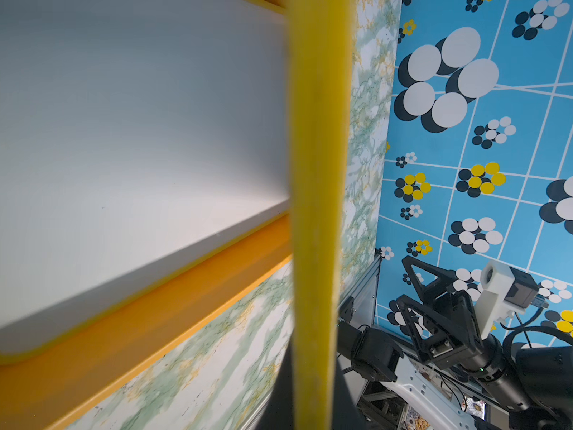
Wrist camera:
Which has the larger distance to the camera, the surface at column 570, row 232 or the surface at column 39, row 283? The more distant is the surface at column 570, row 232.
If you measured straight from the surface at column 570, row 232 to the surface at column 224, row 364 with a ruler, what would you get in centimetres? Close to 73.4 centimetres.
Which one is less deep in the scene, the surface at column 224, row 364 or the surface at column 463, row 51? That would be the surface at column 224, row 364.
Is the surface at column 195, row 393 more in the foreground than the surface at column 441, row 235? Yes
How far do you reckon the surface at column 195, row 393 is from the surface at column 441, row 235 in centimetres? Roughly 66.9 centimetres in a straight line.
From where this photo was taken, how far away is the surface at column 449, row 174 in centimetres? The surface at column 449, row 174 sits about 60.0 centimetres away.
